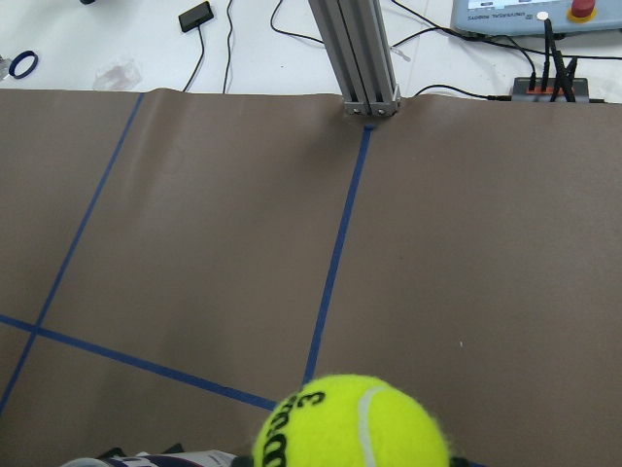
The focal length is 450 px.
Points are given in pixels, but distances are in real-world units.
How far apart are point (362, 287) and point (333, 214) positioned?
10.0 cm

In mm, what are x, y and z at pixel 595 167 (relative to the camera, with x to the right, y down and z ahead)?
(300, -68, 472)

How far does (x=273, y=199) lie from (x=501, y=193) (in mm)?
272

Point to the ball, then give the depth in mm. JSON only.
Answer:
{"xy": [353, 422], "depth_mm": 134}

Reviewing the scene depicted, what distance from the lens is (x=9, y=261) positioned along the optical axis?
2.245ft

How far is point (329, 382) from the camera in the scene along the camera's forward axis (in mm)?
154

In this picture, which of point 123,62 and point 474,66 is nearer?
point 474,66

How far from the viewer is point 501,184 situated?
49.6cm

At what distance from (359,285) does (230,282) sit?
6.36 inches

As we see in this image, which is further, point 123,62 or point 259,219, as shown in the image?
point 123,62

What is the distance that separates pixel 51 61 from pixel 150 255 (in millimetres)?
729

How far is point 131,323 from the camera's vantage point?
0.57 meters

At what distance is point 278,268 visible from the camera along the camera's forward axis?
1.775ft

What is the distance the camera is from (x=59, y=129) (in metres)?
0.77

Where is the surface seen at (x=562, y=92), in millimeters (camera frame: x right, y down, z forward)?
(326, -181, 581)

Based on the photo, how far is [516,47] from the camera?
2.208 feet

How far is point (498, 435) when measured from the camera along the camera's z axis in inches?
15.98

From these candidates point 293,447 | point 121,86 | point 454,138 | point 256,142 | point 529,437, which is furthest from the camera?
point 121,86
